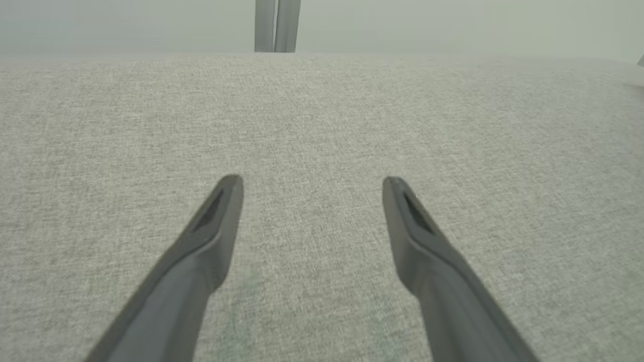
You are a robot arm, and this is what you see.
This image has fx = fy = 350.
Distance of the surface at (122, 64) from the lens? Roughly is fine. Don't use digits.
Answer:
twenty-five centimetres
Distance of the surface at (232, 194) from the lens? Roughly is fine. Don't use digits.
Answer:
nine centimetres
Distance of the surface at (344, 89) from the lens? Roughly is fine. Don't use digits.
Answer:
twenty-six centimetres
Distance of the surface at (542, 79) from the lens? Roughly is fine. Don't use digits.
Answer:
thirty-five centimetres
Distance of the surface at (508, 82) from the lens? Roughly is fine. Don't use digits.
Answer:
thirty-two centimetres
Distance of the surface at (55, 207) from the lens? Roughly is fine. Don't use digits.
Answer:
fourteen centimetres
